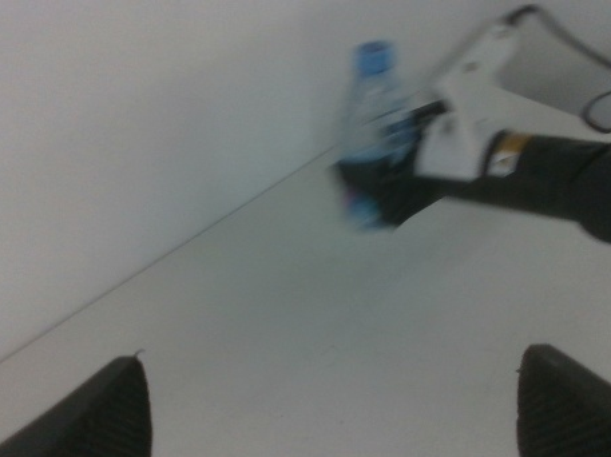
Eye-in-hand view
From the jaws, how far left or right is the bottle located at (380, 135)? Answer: For the bottle located at (380, 135): 47 millimetres right.
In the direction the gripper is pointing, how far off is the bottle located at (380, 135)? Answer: Close to 353 millimetres.
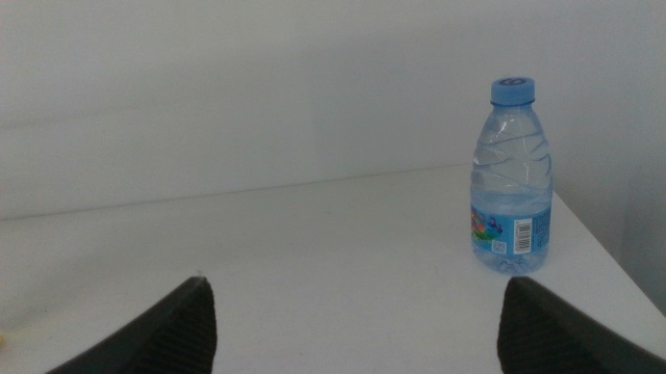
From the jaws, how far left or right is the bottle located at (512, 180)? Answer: For the bottle located at (512, 180): 135 millimetres right.
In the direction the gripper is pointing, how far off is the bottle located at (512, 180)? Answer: Close to 255 millimetres.
